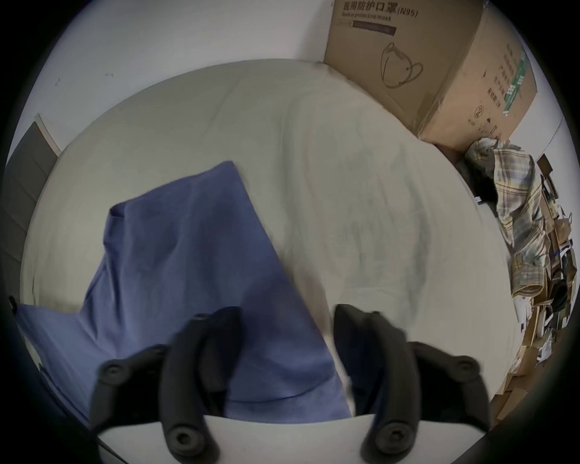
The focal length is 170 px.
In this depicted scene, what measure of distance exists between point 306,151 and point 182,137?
0.516 feet

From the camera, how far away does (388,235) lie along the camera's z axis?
0.136 metres

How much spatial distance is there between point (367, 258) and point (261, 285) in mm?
82

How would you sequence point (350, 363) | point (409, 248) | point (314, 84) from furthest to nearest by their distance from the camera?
point (314, 84), point (409, 248), point (350, 363)

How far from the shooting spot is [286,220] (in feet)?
0.428

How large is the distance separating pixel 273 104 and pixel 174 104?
0.656ft

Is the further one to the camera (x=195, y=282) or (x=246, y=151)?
(x=246, y=151)

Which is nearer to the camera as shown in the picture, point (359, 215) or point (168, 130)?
point (359, 215)

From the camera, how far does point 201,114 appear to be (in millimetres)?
193

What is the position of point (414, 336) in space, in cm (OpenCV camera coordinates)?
(10.3, 8.5, 9.9)

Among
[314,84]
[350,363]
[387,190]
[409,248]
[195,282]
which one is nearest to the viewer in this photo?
[350,363]

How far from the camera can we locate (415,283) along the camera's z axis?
11.9 cm

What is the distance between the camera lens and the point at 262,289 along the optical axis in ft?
0.355

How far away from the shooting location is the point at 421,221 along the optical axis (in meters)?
0.148

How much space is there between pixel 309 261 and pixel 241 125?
0.599 ft

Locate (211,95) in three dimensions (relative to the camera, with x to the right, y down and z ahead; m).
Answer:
(-0.144, -0.250, 0.227)

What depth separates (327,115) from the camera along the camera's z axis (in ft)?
0.699

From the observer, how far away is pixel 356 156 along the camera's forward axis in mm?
175

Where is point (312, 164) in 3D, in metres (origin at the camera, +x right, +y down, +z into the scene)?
(0.022, -0.067, 0.160)

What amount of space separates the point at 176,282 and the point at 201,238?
1.48 inches

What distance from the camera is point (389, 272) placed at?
12.1 cm

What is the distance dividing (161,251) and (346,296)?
5.69 inches

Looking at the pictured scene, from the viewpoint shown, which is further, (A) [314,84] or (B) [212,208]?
(A) [314,84]
